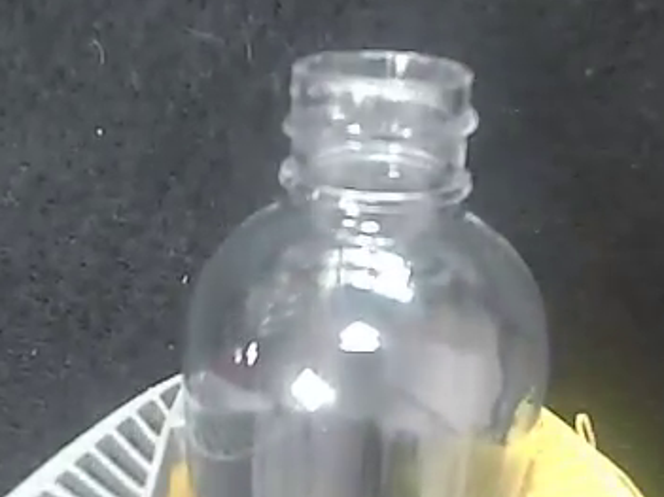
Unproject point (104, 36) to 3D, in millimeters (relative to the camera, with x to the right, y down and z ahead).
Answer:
(-35, -33, 134)

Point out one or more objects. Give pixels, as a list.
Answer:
- uncapped bottle (367,350)

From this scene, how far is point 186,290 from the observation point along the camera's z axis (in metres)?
0.143

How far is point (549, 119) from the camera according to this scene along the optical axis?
12.9 centimetres

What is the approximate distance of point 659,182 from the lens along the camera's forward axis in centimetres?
12.9

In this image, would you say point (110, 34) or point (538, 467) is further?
point (110, 34)

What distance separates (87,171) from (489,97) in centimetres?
6.5

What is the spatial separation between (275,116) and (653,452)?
8.1 centimetres

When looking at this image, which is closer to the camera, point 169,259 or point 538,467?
point 538,467

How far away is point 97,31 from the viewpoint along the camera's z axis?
13.4cm

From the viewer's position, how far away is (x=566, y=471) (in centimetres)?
10.7

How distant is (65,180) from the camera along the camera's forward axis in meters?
0.141

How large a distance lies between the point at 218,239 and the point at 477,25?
0.052 meters

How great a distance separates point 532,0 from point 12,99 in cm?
8.2

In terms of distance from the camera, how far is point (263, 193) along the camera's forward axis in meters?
0.137

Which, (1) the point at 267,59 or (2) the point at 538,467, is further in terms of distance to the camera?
(1) the point at 267,59

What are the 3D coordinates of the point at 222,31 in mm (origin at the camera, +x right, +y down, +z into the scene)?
(-17, -33, 131)

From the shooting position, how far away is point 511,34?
0.415ft
